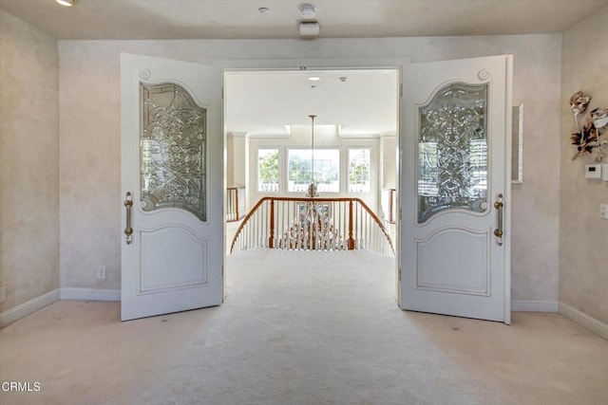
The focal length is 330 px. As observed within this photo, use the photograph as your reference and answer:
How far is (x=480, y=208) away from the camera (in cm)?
292

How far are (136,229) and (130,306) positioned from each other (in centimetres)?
68

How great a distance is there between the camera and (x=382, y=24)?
291 cm

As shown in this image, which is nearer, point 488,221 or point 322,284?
point 488,221

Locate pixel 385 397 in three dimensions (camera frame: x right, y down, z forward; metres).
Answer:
(0.45, 1.09, 1.85)

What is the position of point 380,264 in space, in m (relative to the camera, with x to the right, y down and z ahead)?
(1.11, 0.90, 4.83)

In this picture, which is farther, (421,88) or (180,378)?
(421,88)

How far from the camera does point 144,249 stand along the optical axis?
2.92m

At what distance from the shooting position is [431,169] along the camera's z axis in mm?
3080

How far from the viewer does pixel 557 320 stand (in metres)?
2.98

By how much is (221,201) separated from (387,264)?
8.91 ft

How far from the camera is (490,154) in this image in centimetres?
286

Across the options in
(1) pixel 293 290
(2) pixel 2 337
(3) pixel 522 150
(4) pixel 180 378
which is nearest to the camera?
(4) pixel 180 378

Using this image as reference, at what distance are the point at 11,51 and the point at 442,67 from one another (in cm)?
373

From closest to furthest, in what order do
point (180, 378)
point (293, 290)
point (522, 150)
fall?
1. point (180, 378)
2. point (522, 150)
3. point (293, 290)

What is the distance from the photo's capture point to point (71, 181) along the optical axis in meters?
3.38

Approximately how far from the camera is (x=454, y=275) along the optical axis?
300cm

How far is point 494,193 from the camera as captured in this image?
285 centimetres

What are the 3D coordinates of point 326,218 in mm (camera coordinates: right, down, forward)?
(442, 319, 6586)

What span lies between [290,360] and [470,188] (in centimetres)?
210

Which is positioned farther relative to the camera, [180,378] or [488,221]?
[488,221]

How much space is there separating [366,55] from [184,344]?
2.96m

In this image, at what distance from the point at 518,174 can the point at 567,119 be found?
24.9 inches
